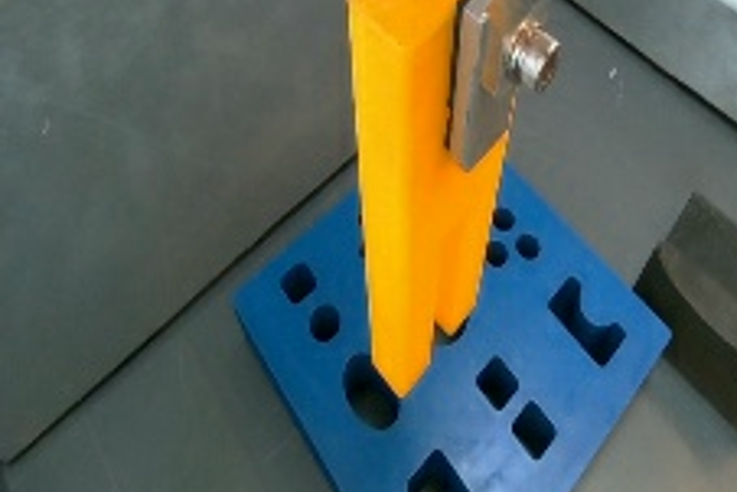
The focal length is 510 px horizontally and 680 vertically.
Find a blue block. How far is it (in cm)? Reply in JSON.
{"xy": [454, 405], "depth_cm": 33.9}
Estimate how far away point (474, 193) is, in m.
0.181
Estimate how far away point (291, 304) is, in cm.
37.1
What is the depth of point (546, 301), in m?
0.377
